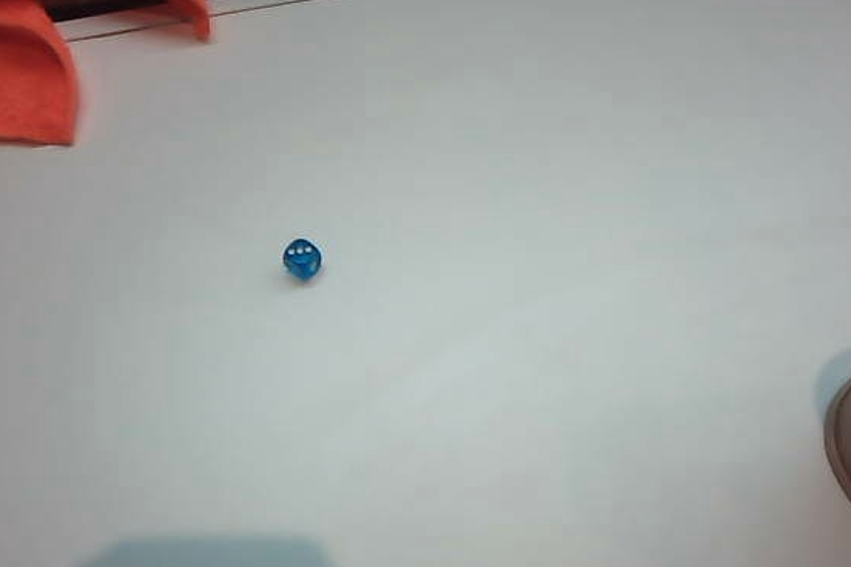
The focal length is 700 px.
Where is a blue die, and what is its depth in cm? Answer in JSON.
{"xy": [302, 259], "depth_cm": 27.6}
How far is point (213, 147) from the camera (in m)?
0.313
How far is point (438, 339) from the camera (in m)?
0.275
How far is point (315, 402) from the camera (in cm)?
26.2
